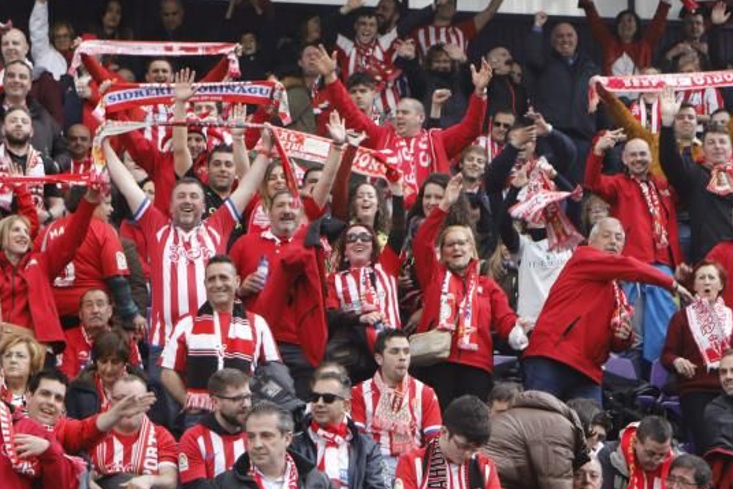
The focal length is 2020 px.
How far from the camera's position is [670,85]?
16.5 m

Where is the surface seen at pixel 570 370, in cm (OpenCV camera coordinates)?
(125, 77, 1237)

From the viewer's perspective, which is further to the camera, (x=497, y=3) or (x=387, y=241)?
(x=497, y=3)

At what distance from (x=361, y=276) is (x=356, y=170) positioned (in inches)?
67.6

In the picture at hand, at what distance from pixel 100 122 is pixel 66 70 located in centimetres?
395

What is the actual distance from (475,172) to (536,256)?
87 centimetres

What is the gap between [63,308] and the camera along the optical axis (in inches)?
499

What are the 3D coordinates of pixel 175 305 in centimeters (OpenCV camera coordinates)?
(-117, 37, 1238)

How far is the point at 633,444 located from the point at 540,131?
409cm

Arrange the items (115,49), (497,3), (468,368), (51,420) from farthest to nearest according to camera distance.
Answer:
(497,3) > (115,49) > (468,368) > (51,420)

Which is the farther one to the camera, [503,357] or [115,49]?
[115,49]

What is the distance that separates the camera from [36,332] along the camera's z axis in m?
12.1

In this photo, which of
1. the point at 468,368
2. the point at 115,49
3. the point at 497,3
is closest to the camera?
the point at 468,368

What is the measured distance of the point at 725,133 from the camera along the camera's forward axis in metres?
14.8

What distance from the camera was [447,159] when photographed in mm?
15674

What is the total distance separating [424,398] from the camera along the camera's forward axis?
11518 mm

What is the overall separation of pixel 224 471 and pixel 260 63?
36.9ft

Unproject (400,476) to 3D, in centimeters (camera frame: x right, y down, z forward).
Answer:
(17, 115, 1005)

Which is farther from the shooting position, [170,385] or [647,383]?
[647,383]

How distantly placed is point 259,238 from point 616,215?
3022 millimetres

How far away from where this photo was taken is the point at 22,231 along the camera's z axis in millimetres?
12271

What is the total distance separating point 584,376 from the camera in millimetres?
12359

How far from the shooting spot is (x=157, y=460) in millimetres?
10746
